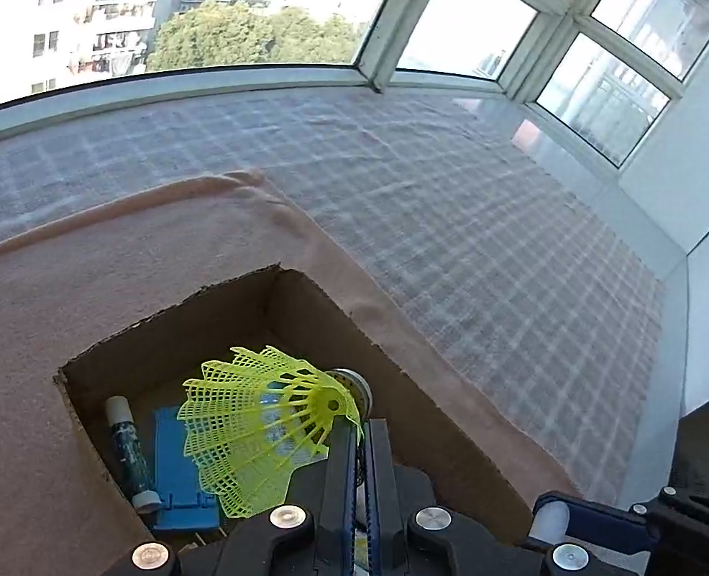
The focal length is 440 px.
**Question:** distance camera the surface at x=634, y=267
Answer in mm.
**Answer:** 759 millimeters

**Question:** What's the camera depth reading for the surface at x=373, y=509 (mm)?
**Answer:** 81 millimeters

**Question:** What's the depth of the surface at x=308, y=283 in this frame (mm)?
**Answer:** 288 millimeters

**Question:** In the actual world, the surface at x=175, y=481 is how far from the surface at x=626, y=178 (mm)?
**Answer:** 1436 millimeters

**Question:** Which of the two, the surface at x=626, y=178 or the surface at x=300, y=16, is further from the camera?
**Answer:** The surface at x=626, y=178

